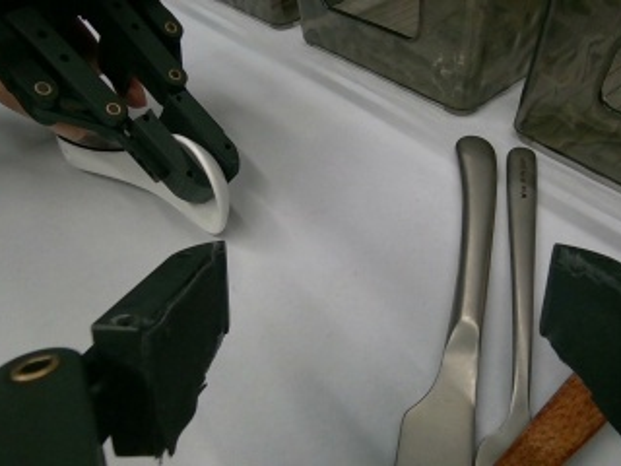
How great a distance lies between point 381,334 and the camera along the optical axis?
146 mm

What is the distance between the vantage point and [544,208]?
172 mm

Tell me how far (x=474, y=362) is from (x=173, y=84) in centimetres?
16.2

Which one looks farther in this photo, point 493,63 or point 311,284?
point 493,63

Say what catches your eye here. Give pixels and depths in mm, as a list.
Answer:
- wooden handle (554, 424): 112 mm

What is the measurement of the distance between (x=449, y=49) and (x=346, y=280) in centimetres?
12.8

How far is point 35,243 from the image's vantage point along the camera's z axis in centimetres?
20.4

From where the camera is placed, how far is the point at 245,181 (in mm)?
212

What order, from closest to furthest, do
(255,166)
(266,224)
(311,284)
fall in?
(311,284), (266,224), (255,166)

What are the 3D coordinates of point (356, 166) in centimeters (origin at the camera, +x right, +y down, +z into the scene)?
(2.3, -3.3, 20.8)

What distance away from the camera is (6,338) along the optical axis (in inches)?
6.68

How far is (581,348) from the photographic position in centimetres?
8.0

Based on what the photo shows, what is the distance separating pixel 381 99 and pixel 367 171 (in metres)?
0.064

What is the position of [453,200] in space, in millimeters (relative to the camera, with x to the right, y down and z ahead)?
(63, -14, 182)

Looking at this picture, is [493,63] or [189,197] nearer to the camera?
[189,197]

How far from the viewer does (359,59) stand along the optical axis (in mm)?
264

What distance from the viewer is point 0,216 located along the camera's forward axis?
22.2 cm

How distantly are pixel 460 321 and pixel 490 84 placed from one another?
0.139 m
